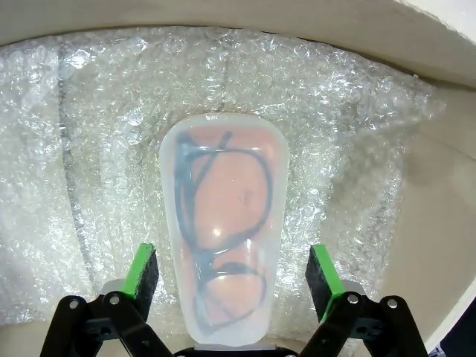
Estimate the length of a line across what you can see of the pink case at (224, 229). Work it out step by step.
Physical span: about 6.4 cm
Edges: (168, 229), (281, 229)
Span in the image = 281 - 168 = 113 px
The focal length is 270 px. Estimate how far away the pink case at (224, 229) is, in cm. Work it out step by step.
Depth = focal length * physical span / span in the image = 270 * 6.4 / 113 = 15.3 cm
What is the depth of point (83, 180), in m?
0.145
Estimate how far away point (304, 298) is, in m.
0.192
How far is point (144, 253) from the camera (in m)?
0.121
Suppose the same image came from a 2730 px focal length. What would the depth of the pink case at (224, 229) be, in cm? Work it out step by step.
Depth = focal length * physical span / span in the image = 2730 * 6.4 / 113 = 154.6 cm
